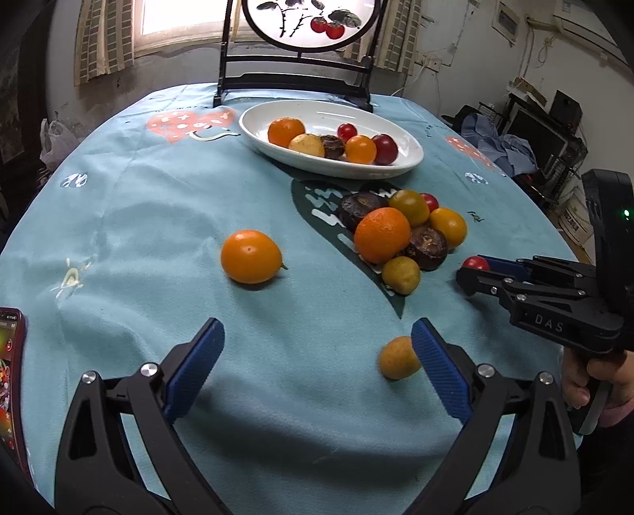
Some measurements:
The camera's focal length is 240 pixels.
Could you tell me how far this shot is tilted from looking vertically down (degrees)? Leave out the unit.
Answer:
40
